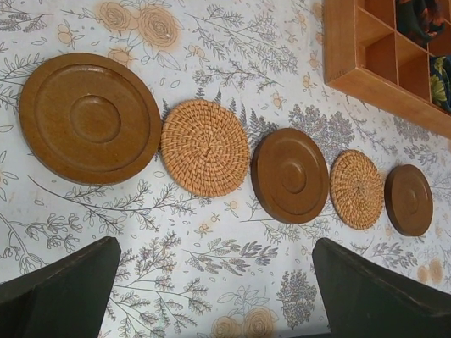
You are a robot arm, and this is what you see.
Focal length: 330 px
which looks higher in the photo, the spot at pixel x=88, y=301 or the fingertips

the fingertips

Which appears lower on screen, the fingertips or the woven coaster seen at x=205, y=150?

the fingertips

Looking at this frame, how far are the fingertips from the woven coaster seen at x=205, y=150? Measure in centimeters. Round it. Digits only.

18

